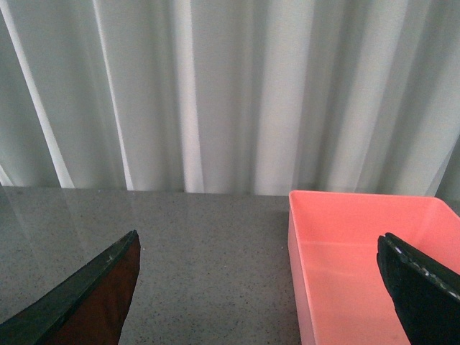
Is the pink bin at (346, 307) left or right of the gripper, and by how much in metres?
Answer: 0.158 metres to the right
How far does the hand have to reach forward to get level with the pink bin in metres?
Answer: ~0.183 metres
